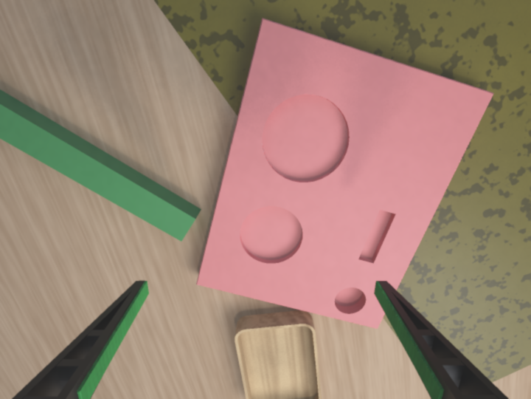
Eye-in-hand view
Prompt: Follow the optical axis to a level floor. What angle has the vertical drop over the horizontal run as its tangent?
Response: about 72 deg

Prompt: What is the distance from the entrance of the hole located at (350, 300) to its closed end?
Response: about 6 millimeters

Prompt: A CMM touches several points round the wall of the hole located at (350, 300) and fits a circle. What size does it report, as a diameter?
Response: about 17 millimeters

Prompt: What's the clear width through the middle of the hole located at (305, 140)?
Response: about 40 millimeters

